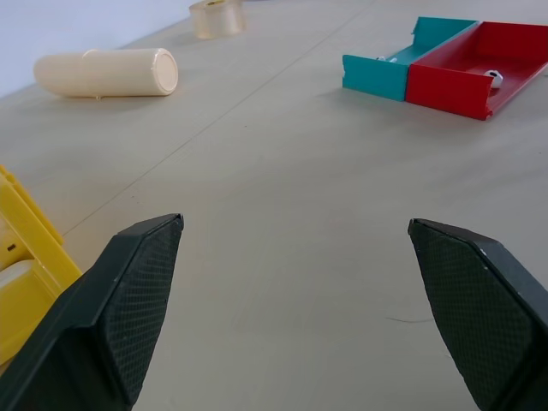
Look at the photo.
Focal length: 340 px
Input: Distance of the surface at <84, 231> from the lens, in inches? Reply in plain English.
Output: Along the camera's viewing axis, the surface at <84, 231> is 9.9 in out.
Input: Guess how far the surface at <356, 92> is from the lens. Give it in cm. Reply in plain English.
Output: In this image, the depth of the surface at <356, 92> is roughly 36.6 cm.
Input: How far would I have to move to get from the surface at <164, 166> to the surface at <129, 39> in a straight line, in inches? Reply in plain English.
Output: Measured in 3D, the distance from the surface at <164, 166> to the surface at <129, 39> is 19.4 in.
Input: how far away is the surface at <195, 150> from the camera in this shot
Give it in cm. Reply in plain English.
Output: The depth of the surface at <195, 150> is 32.5 cm.
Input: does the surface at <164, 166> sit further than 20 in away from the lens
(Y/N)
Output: N.
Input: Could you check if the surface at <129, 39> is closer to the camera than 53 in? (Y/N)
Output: Y.
